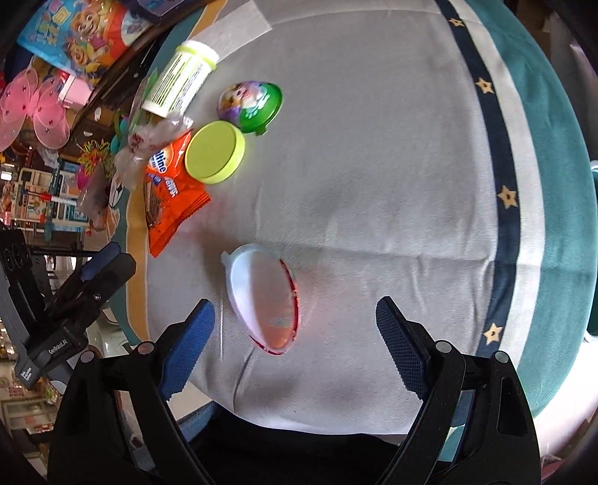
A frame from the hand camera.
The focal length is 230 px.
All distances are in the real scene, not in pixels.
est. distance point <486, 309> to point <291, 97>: 0.21 m
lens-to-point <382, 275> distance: 0.13 m
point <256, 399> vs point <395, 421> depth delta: 0.04 m
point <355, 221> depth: 0.14 m
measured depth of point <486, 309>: 0.10 m
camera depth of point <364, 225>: 0.14 m
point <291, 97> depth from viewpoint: 0.16 m
